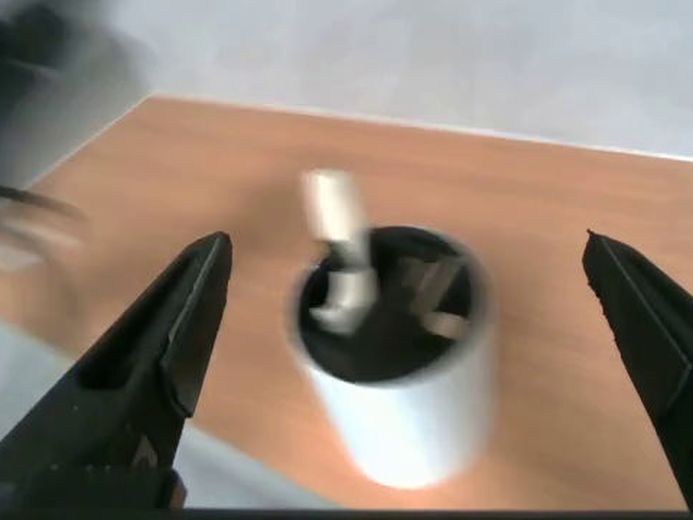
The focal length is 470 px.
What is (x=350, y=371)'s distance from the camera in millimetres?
327

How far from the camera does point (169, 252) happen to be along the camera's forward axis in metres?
0.798

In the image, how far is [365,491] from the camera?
45.7 centimetres

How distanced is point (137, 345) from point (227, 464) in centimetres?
47.4

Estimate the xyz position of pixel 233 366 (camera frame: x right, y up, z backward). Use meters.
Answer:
(-0.140, -0.133, -0.603)

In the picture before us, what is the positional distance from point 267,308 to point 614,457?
44.2cm

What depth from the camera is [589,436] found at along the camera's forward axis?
43.6 cm

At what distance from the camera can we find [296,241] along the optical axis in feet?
2.428

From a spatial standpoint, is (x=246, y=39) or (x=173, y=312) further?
(x=246, y=39)

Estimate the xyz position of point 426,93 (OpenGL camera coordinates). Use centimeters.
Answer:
(13.0, 26.9, -75.5)

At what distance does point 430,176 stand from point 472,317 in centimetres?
48.2

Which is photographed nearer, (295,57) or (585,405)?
(585,405)

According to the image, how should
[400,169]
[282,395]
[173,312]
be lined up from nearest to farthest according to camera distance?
[173,312]
[282,395]
[400,169]

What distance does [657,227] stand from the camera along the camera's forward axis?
0.585 metres

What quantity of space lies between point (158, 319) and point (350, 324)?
25.3 centimetres

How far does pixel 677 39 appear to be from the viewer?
1.723ft

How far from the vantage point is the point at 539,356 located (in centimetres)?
50.4

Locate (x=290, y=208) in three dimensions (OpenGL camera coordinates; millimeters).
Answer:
(-92, 86, -804)

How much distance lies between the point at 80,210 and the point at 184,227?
11.35 inches

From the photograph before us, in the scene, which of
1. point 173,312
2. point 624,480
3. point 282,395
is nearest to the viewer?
point 173,312

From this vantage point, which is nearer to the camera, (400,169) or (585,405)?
(585,405)

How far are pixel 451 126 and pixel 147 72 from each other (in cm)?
71.9

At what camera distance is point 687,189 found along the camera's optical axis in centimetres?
61.2
